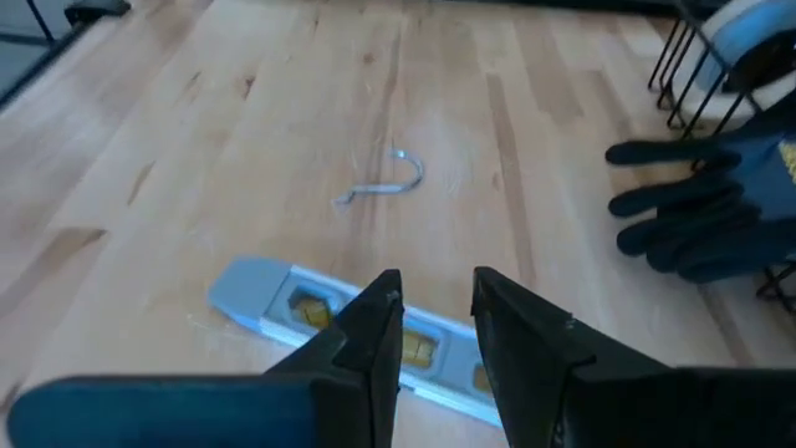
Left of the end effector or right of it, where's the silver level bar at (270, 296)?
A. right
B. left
B
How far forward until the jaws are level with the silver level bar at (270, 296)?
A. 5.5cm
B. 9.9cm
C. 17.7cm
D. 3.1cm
B
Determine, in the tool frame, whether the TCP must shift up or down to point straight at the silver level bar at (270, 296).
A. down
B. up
A
